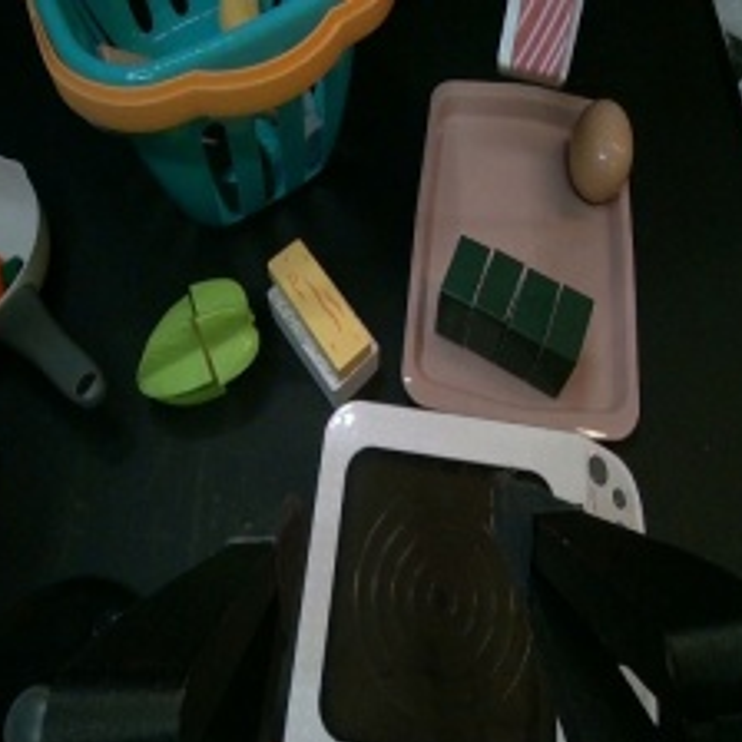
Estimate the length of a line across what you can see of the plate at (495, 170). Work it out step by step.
Physical size ~ 14.5 cm
Edge pixels: (412, 261), (631, 261)
Apparent size = 631 - 412 = 219 px
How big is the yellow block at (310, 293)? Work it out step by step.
Physical size ~ 7.4 cm
Edge pixels: (280, 252), (359, 362)
Apparent size = sqrt((359 - 280)**2 + (362 - 252)**2) = 135 px
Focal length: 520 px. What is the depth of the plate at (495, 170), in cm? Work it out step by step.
Distance from the camera = focal length * physical size / apparent size = 520 * 14.5 / 219 = 34.4 cm
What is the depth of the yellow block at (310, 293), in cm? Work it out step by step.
Distance from the camera = focal length * physical size / apparent size = 520 * 7.4 / 135 = 28.5 cm
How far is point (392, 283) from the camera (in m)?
0.344
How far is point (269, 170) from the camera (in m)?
0.335
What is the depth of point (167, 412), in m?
0.313
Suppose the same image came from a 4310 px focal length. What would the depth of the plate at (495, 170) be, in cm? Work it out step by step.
Distance from the camera = focal length * physical size / apparent size = 4310 * 14.5 / 219 = 285.4 cm
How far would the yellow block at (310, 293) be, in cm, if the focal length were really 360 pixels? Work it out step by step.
Distance from the camera = focal length * physical size / apparent size = 360 * 7.4 / 135 = 19.7 cm
